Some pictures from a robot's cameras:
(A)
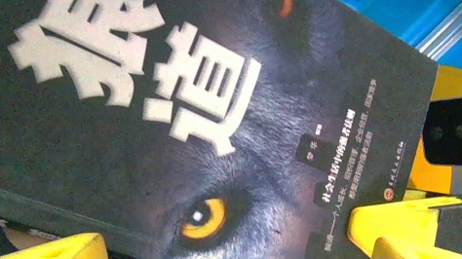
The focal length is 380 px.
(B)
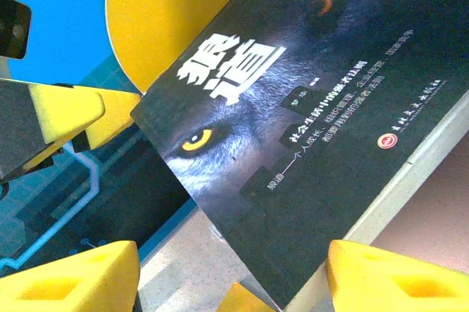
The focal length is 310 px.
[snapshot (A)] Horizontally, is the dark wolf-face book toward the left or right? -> left
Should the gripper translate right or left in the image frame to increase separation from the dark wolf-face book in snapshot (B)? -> left
